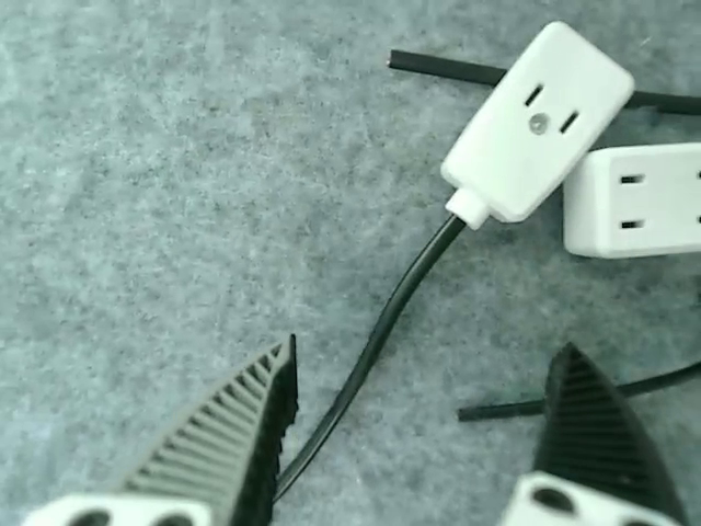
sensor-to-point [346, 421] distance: 6.7 inches
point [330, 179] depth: 6.7 inches
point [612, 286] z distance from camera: 6.5 inches
